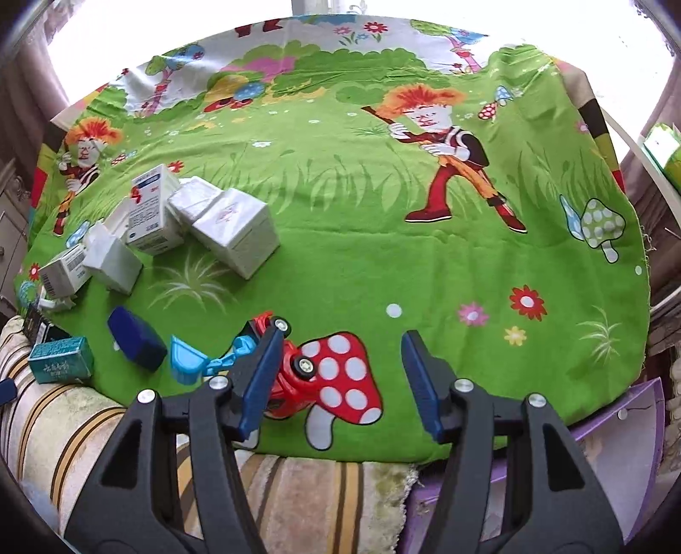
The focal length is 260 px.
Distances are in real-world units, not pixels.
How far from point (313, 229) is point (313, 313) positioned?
0.068 meters

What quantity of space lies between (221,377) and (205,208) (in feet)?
0.438

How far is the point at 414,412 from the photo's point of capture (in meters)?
0.131

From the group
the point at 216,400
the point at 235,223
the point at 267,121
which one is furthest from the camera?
the point at 267,121

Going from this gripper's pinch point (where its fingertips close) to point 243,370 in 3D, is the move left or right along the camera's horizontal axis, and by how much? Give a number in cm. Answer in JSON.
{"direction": "left", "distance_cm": 3.7}

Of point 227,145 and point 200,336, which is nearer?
point 200,336

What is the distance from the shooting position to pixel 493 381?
0.132 metres

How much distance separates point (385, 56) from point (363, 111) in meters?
0.155

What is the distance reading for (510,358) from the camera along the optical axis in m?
0.139

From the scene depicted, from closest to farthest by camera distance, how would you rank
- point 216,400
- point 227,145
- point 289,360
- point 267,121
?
point 216,400 < point 289,360 < point 227,145 < point 267,121

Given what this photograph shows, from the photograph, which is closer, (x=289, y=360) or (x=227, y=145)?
(x=289, y=360)

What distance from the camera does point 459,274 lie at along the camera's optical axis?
0.577 ft

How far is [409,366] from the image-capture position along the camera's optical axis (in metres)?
0.097

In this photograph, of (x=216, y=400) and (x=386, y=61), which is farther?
(x=386, y=61)

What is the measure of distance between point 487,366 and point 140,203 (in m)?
0.288

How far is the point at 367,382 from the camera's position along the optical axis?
14.3cm

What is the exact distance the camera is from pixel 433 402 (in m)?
0.069

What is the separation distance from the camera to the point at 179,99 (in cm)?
35.5

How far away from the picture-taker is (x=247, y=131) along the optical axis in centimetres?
29.6

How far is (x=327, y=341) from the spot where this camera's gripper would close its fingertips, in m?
0.032

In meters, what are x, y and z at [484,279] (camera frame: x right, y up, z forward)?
(0.102, -0.011, 0.172)

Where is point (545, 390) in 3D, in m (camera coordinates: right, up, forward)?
(0.136, -0.086, 0.124)

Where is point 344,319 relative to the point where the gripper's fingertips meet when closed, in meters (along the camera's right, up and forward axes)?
(-0.001, 0.002, 0.034)

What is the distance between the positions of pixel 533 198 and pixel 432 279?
14.2 cm

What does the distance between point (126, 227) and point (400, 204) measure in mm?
291

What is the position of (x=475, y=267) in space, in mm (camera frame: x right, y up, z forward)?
(97, -2, 178)

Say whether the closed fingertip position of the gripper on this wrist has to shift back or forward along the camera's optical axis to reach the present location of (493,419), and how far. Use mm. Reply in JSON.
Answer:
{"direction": "back", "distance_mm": 74}
